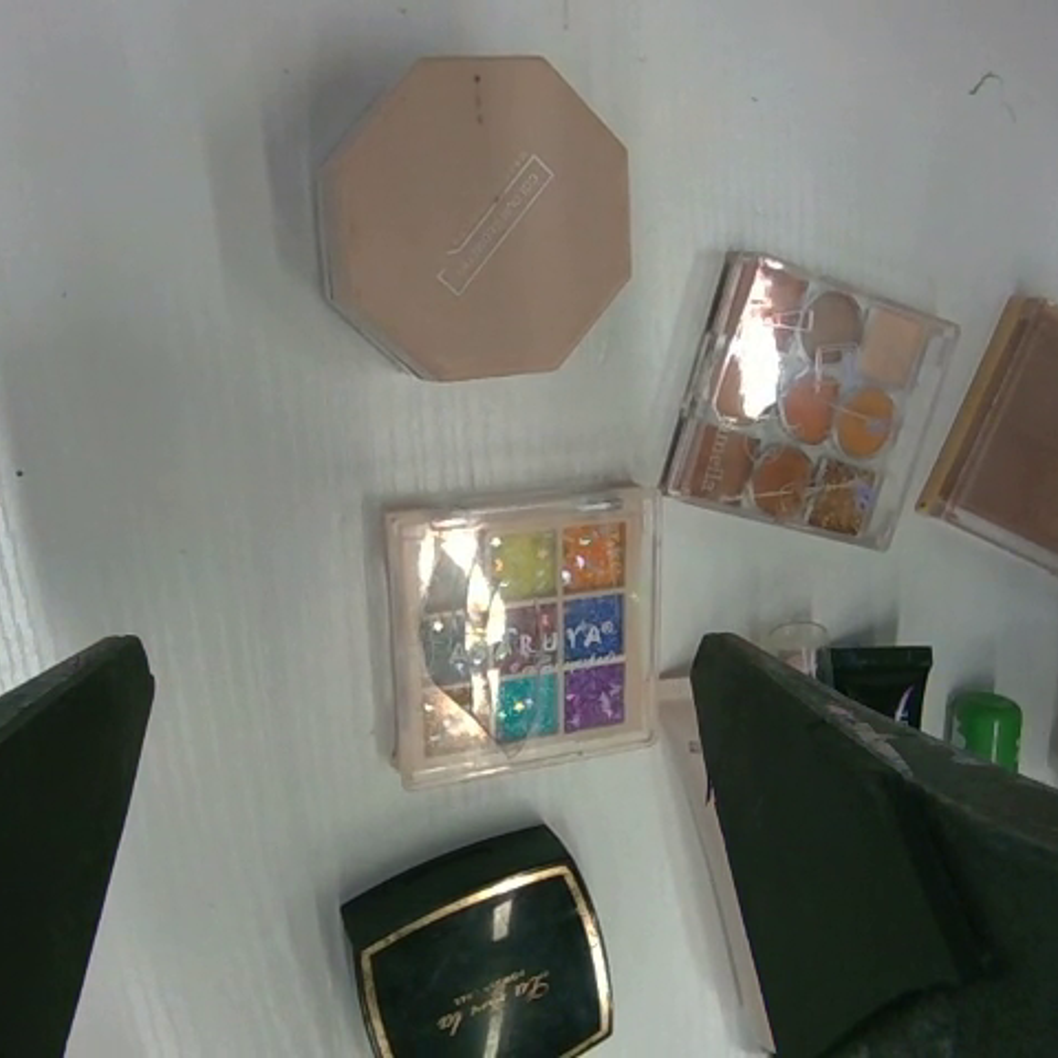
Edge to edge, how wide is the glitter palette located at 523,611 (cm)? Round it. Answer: about 7 centimeters
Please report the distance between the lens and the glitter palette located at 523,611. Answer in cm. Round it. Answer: about 24 centimeters
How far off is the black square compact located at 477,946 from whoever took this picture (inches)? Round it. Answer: about 10 inches
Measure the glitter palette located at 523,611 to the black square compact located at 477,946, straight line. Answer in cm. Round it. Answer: about 9 centimeters
